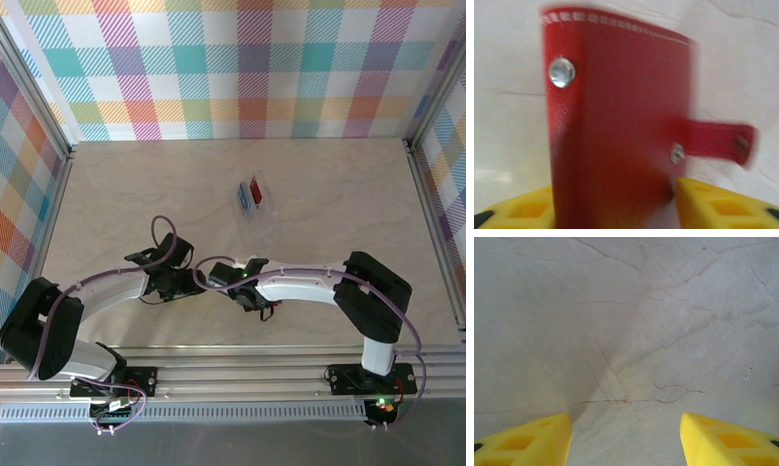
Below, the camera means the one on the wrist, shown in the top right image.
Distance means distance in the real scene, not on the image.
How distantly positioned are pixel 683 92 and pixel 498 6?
0.300 feet

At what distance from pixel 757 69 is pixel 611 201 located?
0.125 meters

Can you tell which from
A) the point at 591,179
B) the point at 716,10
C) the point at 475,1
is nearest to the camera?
the point at 591,179

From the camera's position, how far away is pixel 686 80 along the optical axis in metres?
0.103

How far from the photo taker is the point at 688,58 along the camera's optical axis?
10.4 cm

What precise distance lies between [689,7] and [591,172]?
0.102m

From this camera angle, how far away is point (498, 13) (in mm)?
84

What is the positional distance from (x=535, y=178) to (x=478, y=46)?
65mm

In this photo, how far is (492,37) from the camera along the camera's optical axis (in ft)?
0.279

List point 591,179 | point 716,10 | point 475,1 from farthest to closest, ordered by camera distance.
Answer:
point 716,10 → point 475,1 → point 591,179

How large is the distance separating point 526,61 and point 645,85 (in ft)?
0.186

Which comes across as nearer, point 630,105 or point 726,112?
point 630,105

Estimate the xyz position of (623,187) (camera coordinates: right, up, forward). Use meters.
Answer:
(-0.001, -0.025, 0.068)

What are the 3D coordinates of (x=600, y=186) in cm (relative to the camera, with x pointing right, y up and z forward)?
(-0.8, -2.1, 6.0)

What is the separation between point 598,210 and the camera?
0.060 m

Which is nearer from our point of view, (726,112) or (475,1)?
(475,1)

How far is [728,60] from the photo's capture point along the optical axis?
122 millimetres

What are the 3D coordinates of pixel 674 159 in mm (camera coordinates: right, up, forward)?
(23, -22, 96)

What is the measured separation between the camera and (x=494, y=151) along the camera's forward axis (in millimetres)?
92

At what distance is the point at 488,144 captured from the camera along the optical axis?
3.56 inches

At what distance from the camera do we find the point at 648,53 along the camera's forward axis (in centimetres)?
7.3

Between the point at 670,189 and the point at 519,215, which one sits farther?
the point at 670,189

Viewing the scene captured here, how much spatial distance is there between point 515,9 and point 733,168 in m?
0.154
